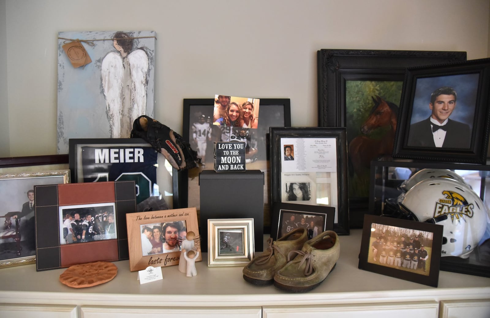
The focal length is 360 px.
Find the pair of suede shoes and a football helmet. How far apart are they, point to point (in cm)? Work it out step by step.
Pair of suede shoes: pixel (295, 261), depth ≈ 100.9 cm
Football helmet: pixel (447, 213), depth ≈ 104.0 cm
Gap in the image plane ≈ 46.6 cm
Depth gap = 104.0 − 100.9 = 3.1 cm
Total distance = √(gap in the image plane² + depth gap²) = √(46.6² + 3.1²) = 46.7 cm
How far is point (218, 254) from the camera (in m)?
1.10
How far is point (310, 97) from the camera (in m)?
1.45
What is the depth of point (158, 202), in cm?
126.4
